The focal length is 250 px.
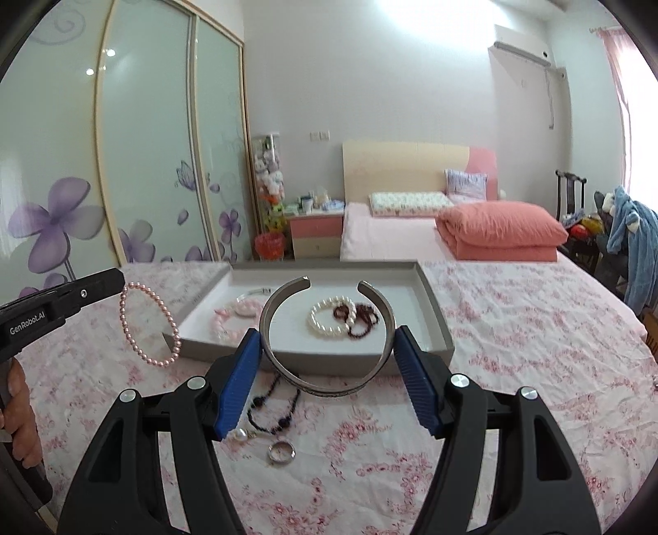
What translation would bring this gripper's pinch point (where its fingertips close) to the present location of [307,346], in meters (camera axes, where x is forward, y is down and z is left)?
(0.151, 0.054, 0.025)

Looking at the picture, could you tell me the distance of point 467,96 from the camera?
1711mm

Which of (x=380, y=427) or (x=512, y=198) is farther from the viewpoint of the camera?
(x=512, y=198)

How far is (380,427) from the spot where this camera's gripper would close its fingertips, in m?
0.12

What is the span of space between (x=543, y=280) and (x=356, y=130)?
207.5 cm

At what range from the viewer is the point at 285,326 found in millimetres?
314

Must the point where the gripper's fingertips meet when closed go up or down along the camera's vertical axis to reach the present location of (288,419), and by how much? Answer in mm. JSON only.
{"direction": "down", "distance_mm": 94}

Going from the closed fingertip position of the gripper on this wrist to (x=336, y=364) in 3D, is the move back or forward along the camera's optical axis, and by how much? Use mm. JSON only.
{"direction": "forward", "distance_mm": 96}

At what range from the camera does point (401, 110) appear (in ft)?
6.17

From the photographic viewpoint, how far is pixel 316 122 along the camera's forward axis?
201.4cm

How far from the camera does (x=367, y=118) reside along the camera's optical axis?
76.94 inches

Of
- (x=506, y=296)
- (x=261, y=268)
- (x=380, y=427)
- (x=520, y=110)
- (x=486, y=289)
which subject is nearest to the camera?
(x=380, y=427)

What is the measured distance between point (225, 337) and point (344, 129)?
2187 millimetres

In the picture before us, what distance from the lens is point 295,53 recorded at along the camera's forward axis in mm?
1720

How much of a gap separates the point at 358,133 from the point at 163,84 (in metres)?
1.64

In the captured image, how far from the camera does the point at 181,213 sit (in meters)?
1.33

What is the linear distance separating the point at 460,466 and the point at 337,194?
7.711 ft

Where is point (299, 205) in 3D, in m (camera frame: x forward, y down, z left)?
(2.199, -0.546, 0.257)

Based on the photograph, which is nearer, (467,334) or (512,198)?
(467,334)

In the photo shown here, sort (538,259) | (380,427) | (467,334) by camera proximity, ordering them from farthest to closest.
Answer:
(538,259) → (467,334) → (380,427)

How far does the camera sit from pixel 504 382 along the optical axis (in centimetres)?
19.3

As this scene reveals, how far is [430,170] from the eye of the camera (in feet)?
6.58

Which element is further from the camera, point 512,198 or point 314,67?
point 512,198

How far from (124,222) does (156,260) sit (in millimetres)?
294

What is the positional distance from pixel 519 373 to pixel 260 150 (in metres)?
2.29

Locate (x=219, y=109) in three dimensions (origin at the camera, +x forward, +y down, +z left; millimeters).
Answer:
(1581, -1236, 854)

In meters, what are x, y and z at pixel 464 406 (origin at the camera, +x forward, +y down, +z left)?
(0.057, 0.040, -0.039)
